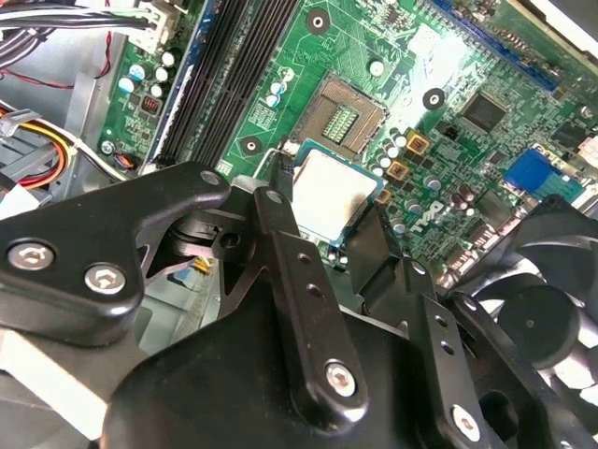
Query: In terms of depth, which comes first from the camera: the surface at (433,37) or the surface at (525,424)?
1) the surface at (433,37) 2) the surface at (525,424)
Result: 2
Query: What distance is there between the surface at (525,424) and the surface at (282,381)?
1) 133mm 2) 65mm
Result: 2
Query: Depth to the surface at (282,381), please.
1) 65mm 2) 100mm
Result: 1
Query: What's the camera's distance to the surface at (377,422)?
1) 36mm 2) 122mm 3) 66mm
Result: 3
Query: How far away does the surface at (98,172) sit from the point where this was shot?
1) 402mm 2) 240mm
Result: 2
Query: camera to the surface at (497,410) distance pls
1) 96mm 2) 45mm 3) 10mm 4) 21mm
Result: 1
